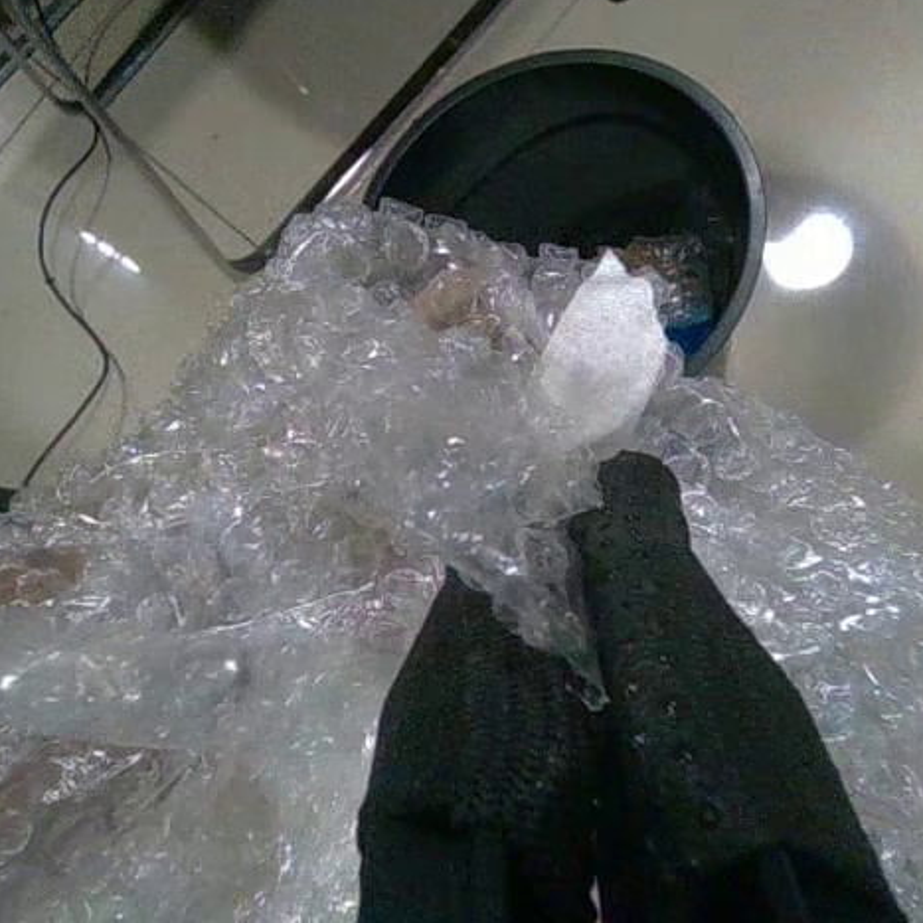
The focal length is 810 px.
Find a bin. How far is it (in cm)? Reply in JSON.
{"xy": [724, 153], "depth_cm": 50.0}
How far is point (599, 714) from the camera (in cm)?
6.4
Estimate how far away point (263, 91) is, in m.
0.948
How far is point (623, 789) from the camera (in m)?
0.062
